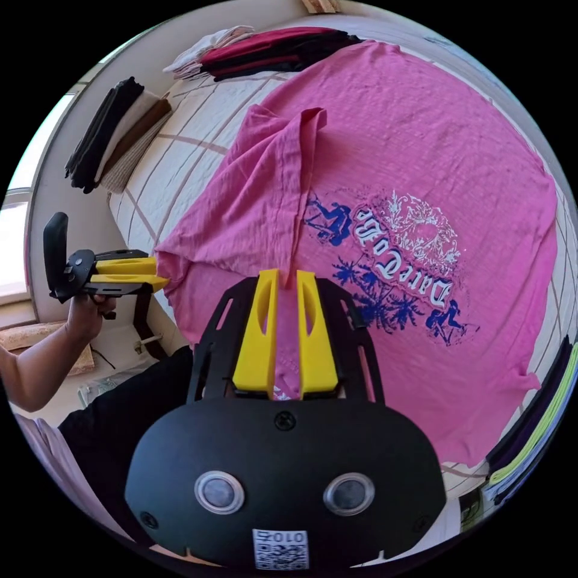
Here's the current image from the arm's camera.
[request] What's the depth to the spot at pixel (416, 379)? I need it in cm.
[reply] 12.5 centimetres.
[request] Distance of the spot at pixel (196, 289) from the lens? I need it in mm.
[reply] 211 millimetres.
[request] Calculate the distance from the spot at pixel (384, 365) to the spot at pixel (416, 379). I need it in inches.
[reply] 1.6 inches.
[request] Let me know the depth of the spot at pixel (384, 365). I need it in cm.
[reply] 13.6 centimetres.
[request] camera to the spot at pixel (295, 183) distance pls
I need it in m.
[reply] 0.147 metres.
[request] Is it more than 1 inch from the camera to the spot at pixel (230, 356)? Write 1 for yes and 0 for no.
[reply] 1
